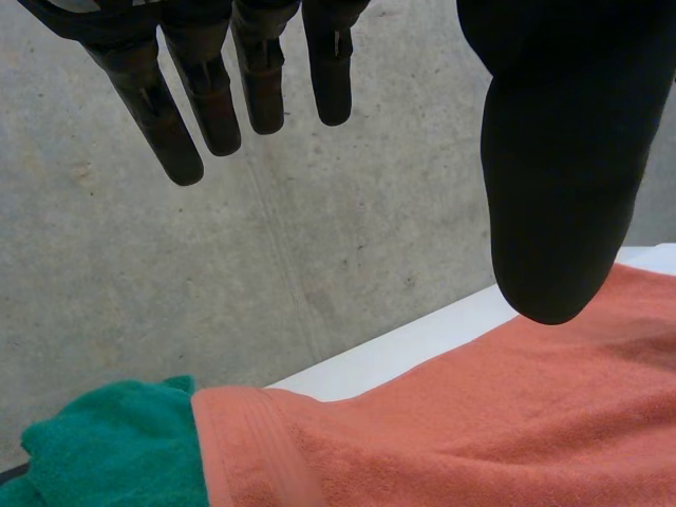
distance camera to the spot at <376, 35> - 75.8 centimetres
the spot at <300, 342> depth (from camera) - 71.9 centimetres
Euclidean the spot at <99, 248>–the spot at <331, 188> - 37.7 centimetres
